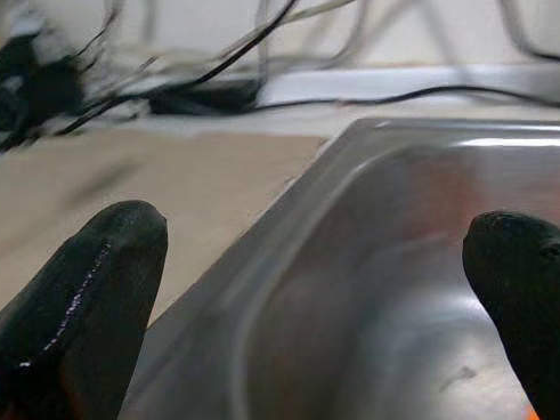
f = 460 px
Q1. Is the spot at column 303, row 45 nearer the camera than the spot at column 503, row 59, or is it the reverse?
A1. spot at column 503, row 59

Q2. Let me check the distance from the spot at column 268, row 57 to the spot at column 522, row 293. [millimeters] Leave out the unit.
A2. 487

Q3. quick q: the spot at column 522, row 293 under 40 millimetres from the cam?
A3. No

